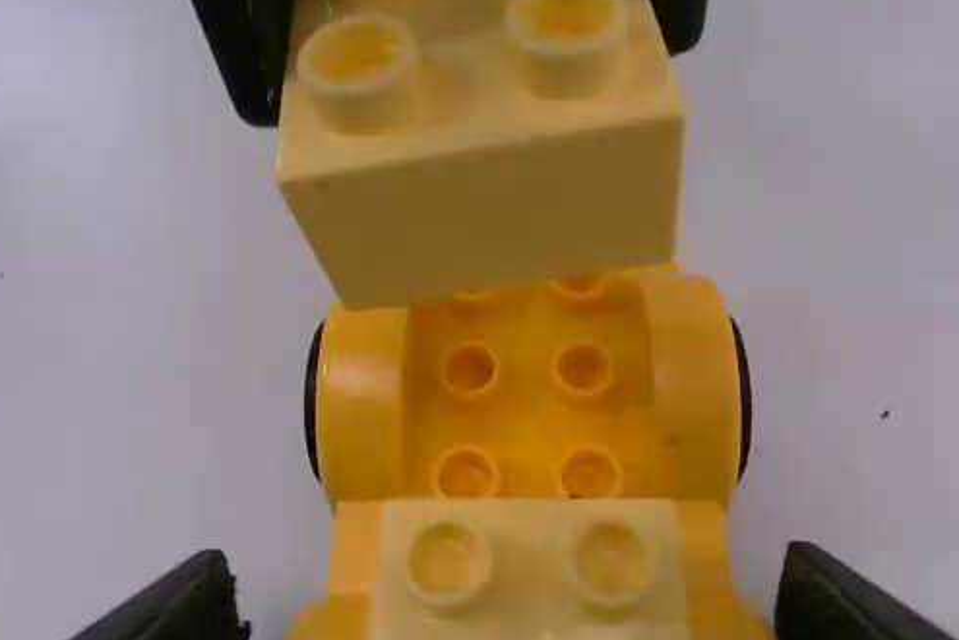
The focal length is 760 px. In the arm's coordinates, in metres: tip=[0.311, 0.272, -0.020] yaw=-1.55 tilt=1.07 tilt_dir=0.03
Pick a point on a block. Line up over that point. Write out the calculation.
Block: pixel (485, 119)
Where the gripper would land: (507, 590)
Error right in the picture ≈ -0.001 m
Error up in the picture ≈ 0.021 m
Picture right, in the arm's axes = (cos(yaw), sin(yaw)) = (cos(-1.55), sin(-1.55)) = (0.021, -1.000)
Picture up, in the arm's axes = (-sin(yaw), cos(yaw)) = (1.000, 0.021)
Move = error right × picture right + error up × picture up = -0.001 × (0.021, -1.000) + 0.021 × (1.000, 0.021) = (0.021, 0.001) m
Goal = tip + move = (0.311, 0.272) + (0.021, 0.001) = (0.332, 0.273) m
Distance to move = √(0.021² + 0.001²) = 0.021 m
Lined up already (within 0.02 m)? 0.021 ≥ 0.02, so no
